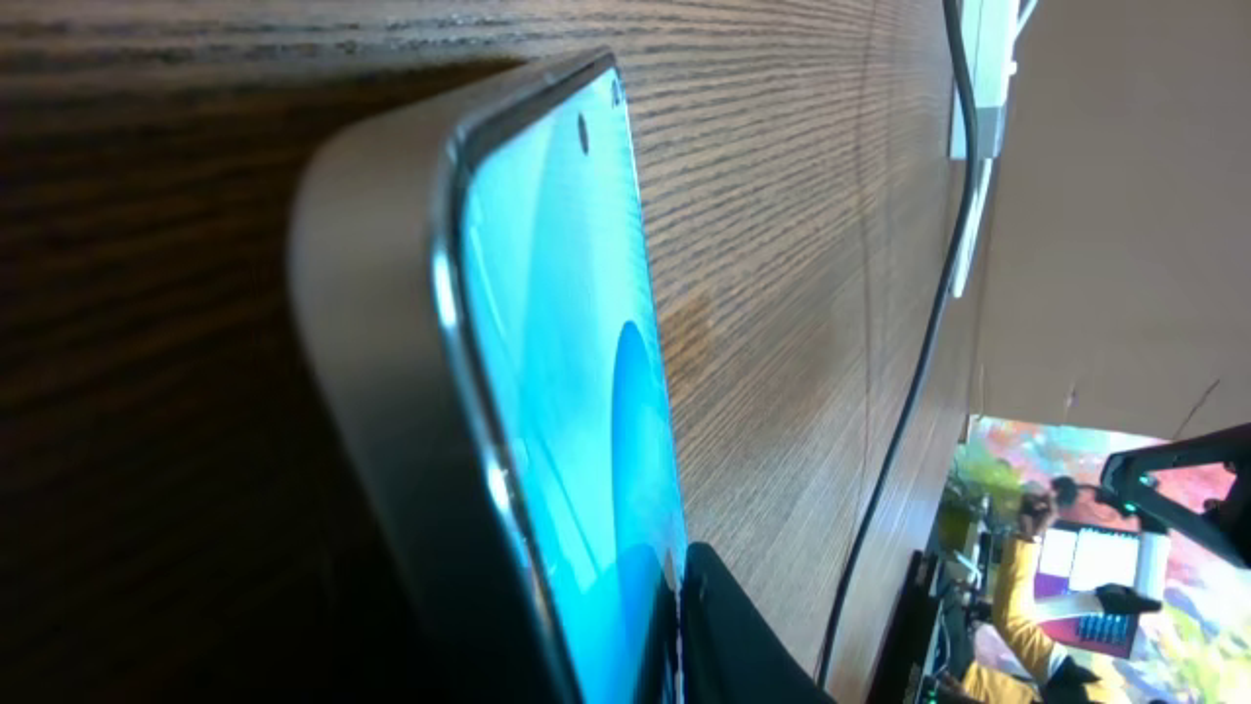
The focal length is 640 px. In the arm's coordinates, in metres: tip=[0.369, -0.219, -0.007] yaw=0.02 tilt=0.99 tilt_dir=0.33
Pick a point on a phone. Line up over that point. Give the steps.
Phone: pixel (472, 282)
Where the gripper would land: (562, 555)
Offset right in the image ≈ -0.037 m
Offset up in the image ≈ 0.048 m
Image right, in the arm's axes = (cos(yaw), sin(yaw)) = (cos(0.02), sin(0.02)) = (1.000, 0.020)
Image up, in the arm's axes = (-sin(yaw), cos(yaw)) = (-0.020, 1.000)
Move = offset right × image right + offset up × image up = -0.037 × (1.000, 0.020) + 0.048 × (-0.020, 1.000) = (-0.038, 0.047) m
New position = tip + move = (0.369, -0.219) + (-0.038, 0.047) = (0.331, -0.172) m
Distance to move = √((-0.038)² + 0.047²) = 0.060 m
Lined up to begin with (within 0.02 m)? 0.060 ≥ 0.02, so no
